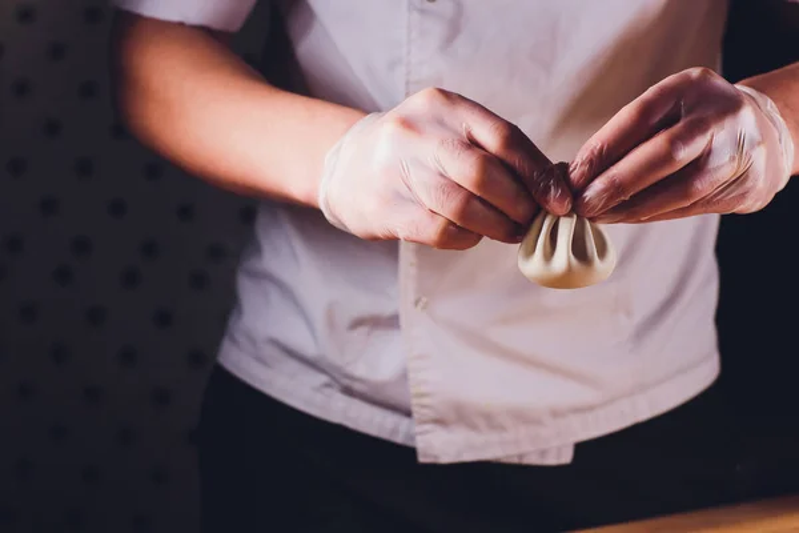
estimated width of the dough at pixel x=566, y=252: 2.3 inches
the white latex glove at pixel x=438, y=175 grip opening: 3.6 inches
the dough at pixel x=566, y=252 ↔ the white latex glove at pixel x=438, y=175 distance: 3.7 inches
